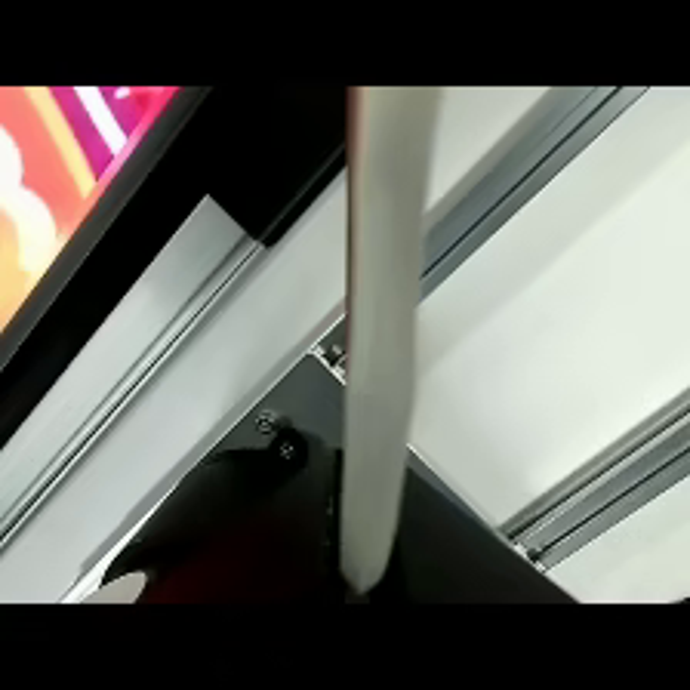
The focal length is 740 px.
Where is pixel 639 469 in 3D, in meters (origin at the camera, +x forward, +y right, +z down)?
(0.308, 0.131, 0.047)

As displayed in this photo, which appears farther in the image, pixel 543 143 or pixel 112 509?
pixel 112 509

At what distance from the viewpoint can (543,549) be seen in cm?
33.8

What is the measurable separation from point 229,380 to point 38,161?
0.136 meters

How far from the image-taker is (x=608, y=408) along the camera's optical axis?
30.7 cm

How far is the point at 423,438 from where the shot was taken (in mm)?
336

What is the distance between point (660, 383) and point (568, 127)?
11.0cm

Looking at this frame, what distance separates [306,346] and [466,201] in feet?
0.313

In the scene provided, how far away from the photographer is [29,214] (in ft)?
1.171

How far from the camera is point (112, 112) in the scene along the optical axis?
1.073ft

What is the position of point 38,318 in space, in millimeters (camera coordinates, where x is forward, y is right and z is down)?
(380, -148, -20)

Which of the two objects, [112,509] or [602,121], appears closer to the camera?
[602,121]

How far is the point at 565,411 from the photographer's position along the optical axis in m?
0.313

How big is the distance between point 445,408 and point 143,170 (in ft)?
0.566

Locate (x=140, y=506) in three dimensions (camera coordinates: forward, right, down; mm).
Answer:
(392, -99, 79)

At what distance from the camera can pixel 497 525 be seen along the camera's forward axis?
341mm

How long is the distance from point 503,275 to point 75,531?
275mm

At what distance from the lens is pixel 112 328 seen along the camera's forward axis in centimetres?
36.5

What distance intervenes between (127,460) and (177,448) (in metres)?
0.033

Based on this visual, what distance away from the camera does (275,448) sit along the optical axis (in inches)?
13.00

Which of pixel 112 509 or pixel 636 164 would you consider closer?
pixel 636 164
